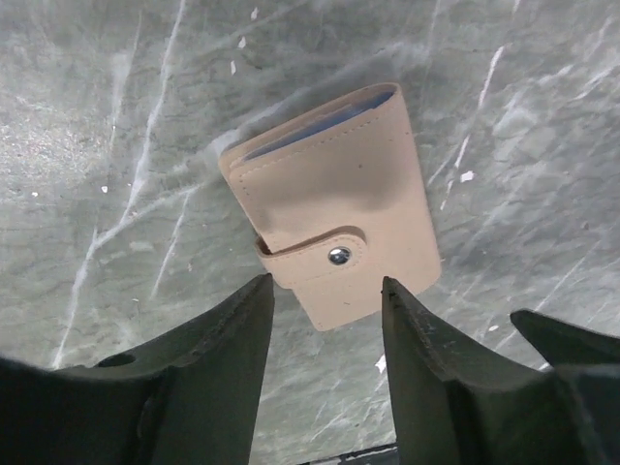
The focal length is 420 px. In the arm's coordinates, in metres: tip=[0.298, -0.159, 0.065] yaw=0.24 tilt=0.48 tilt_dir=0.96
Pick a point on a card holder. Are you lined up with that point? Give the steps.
Card holder: at (323, 176)
Spot straight below the gripper: (302, 238)
Error right in the image ~ 0.010 m
Error up in the image ~ 0.027 m
Image right, in the arm's axes = (cos(yaw), sin(yaw)) = (cos(0.24), sin(0.24)) = (0.971, 0.238)
Image up, in the arm's axes = (-sin(yaw), cos(yaw)) = (-0.238, 0.971)
Move = error right * image right + error up * image up = 0.010 * (0.971, 0.238) + 0.027 * (-0.238, 0.971) = (0.003, 0.029) m
New position = tip + move = (0.298, -0.159) + (0.003, 0.029) = (0.301, -0.130) m
Distance to move = sqrt(0.003**2 + 0.029**2) = 0.029 m
Lined up (within 0.02 m)? 0.029 >= 0.02, so no
